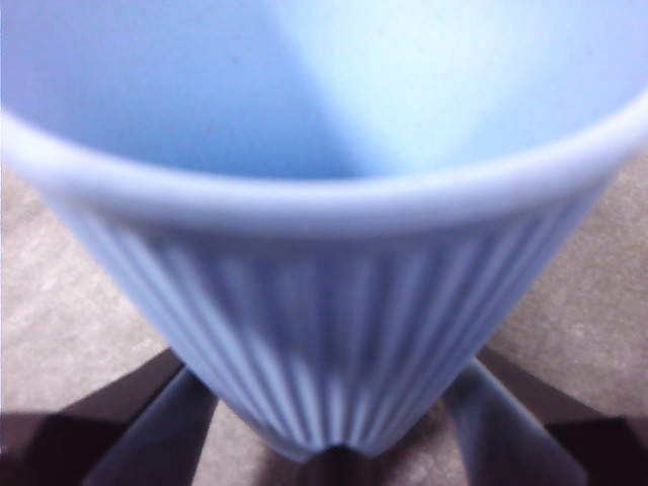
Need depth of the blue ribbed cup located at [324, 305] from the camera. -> I'd estimate 68 millimetres.
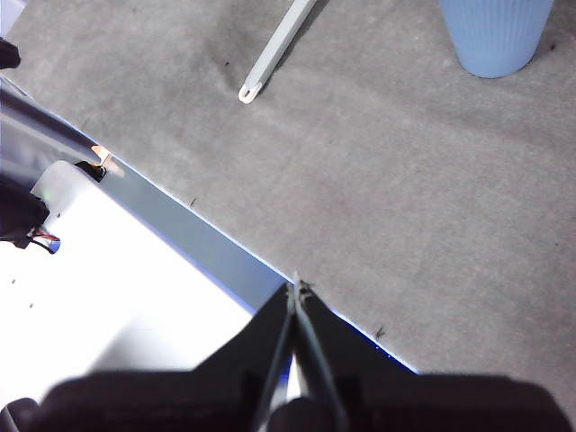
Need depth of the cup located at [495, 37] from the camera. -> I'd estimate 259 millimetres.
